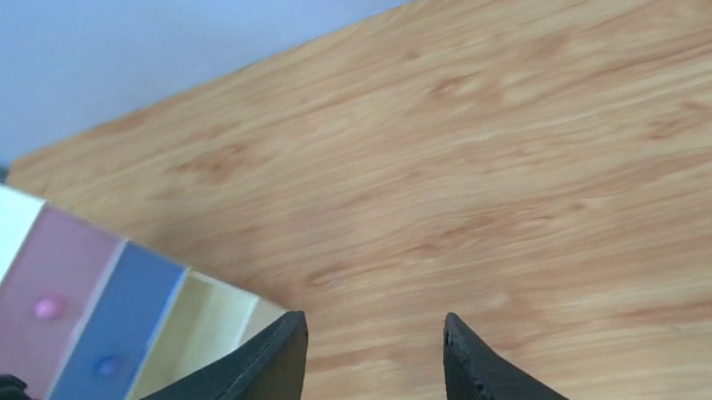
**Looking at the image, is the purple drawer at 21,345 situated on the gripper's left or right?**
left

**How far must the jaws travel forward to reach the level of the purple drawer at 21,345? Give it in cm. Roughly is fine. Just the number.**
13

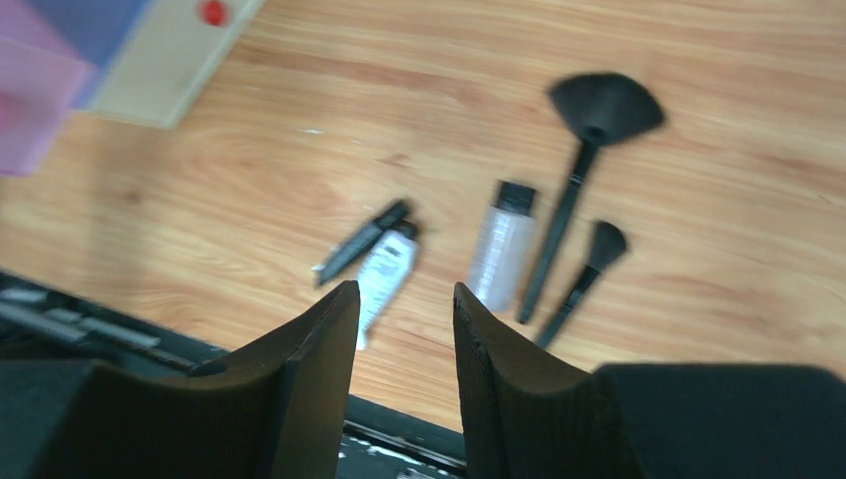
**Looking at the image, is the black cap at 515,199 situated on the gripper's left or right?**
right

**How far must the jaws travel forward to reach the level of the black cap at 515,199? Give it in cm. Roughly is fine. Just the number.**
13

